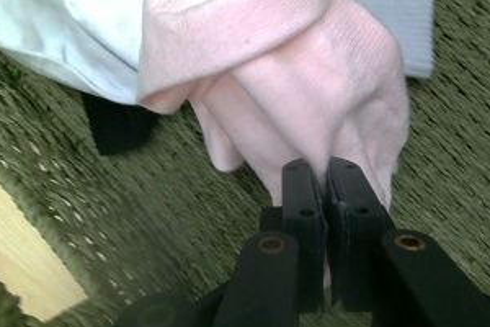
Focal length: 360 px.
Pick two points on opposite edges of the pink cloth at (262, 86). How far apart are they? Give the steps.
Actual size ≈ 9.8 cm
Edge pixels: (139, 85), (404, 88)
Size in pixels = √((404 - 139)² + (88 - 85)²) = 265 px
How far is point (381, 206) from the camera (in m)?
0.082
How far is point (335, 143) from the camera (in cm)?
12.1
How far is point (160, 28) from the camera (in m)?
0.109
